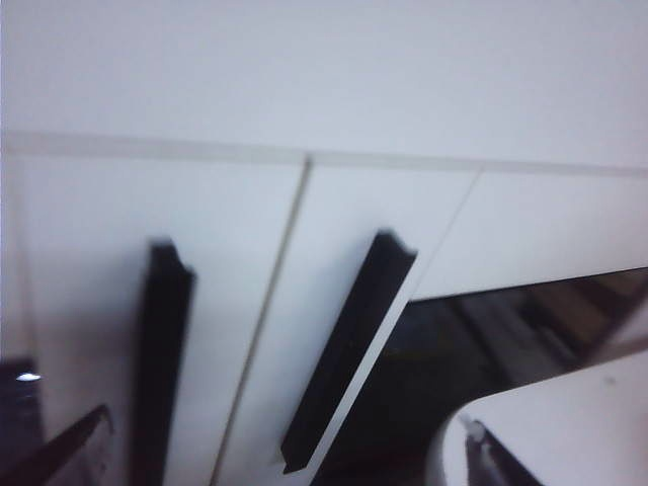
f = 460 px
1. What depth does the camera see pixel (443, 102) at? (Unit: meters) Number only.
0.146
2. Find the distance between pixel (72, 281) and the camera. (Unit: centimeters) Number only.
12.9
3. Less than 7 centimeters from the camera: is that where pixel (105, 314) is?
No.
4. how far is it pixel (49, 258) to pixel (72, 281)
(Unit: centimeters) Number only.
1.0
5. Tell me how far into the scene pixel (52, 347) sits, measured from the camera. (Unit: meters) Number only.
0.140
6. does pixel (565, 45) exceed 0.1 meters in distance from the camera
Yes.
